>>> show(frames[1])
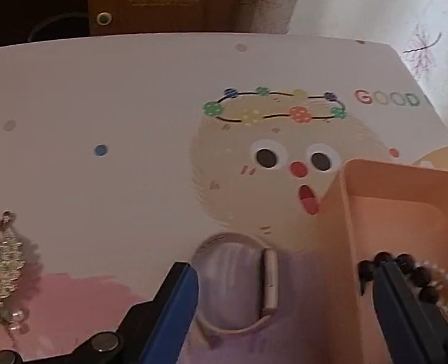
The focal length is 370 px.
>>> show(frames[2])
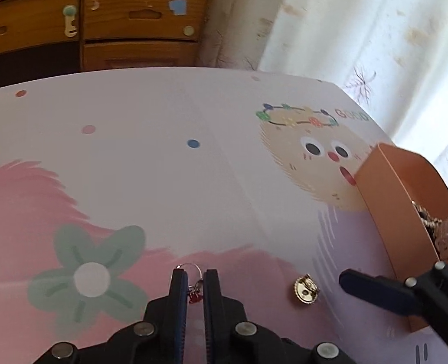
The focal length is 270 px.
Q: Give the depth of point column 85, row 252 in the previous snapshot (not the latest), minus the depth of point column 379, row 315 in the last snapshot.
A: 6.5 centimetres
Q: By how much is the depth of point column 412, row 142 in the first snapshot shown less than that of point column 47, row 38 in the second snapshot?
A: 20.3 centimetres
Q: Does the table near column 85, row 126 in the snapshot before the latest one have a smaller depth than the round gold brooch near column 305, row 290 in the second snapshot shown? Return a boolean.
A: False
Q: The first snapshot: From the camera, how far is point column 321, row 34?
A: About 49.1 centimetres
